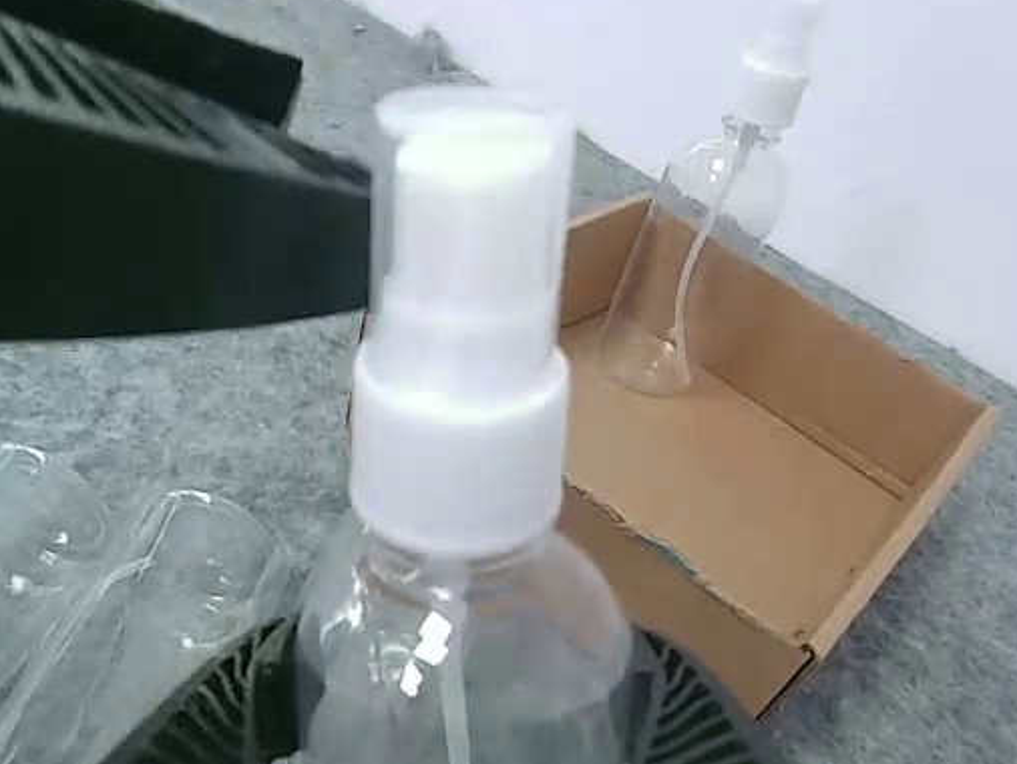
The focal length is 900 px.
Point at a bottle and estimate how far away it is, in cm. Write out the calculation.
Location: (726, 183)
Edge pixels: (675, 159), (780, 214)
Span in pixels = sqrt((780 - 675)^2 + (214 - 159)^2) = 119 px
Real span ≈ 4.1 cm
Depth = focal length * real span / span in pixels = 900 * 4.1 / 119 = 31.0 cm
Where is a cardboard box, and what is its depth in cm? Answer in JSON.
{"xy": [744, 507], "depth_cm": 32.2}
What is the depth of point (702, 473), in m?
0.330
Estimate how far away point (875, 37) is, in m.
0.412
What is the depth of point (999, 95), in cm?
39.0
